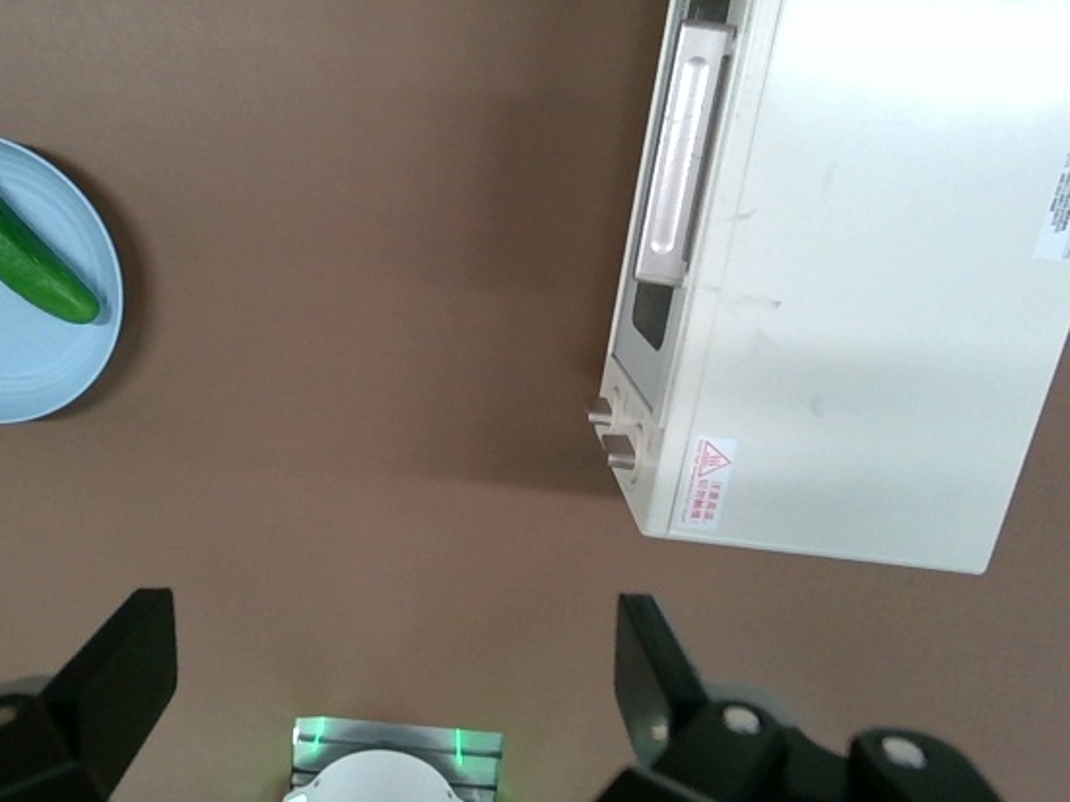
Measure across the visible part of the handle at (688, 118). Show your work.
True span ≈ 13.1 cm
Edges: (655, 281), (708, 24)
Span in pixels = √((708 - 655)² + (281 - 24)²) = 262 px
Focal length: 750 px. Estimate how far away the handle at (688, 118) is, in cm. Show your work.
Distance = focal length × true span / span in pixels = 750 × 13.1 / 262 = 37.5 cm
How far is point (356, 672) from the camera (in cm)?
68.6
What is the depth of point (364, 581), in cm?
66.3
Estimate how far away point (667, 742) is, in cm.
9.7
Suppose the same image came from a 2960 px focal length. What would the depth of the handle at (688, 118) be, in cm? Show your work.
Distance = focal length × true span / span in pixels = 2960 × 13.1 / 262 = 148.0 cm
